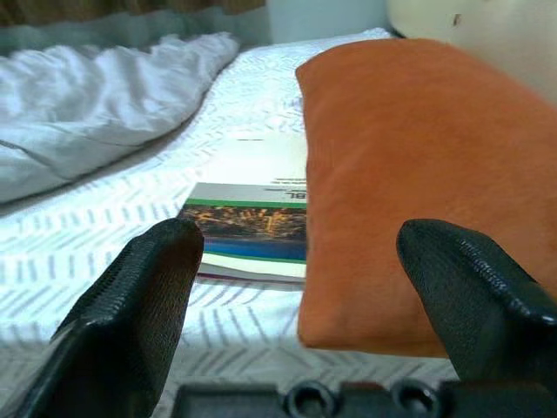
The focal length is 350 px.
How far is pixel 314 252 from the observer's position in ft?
0.68

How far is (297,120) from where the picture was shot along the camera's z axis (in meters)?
0.55

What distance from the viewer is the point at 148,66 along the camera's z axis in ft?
2.68

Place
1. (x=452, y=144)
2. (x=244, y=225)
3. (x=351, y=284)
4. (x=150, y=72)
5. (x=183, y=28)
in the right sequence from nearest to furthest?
(x=351, y=284) → (x=452, y=144) → (x=244, y=225) → (x=150, y=72) → (x=183, y=28)

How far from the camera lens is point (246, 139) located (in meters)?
0.51

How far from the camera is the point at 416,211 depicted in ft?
0.65

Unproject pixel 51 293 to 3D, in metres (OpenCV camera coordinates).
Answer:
(-0.208, 0.080, 0.317)

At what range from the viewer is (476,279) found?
0.224ft

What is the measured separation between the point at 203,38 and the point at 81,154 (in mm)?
630

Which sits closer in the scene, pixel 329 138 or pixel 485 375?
pixel 485 375

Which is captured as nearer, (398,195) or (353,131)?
(398,195)

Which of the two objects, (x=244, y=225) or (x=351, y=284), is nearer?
(x=351, y=284)

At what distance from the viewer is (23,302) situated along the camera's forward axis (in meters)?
0.32

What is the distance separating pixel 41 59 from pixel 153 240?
117.0 cm

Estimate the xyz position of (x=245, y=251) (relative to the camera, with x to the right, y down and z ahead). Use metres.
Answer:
(-0.030, 0.040, 0.307)

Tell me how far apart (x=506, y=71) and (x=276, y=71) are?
50.7 cm

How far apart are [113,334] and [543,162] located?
24.3cm

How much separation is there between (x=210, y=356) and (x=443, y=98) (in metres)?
0.28

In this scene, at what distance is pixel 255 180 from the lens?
1.327 ft

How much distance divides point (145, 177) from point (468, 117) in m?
0.37

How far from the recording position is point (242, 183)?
404 millimetres

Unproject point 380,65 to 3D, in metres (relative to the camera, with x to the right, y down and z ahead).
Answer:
(0.106, -0.147, 0.367)

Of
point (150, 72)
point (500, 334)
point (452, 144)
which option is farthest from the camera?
point (150, 72)
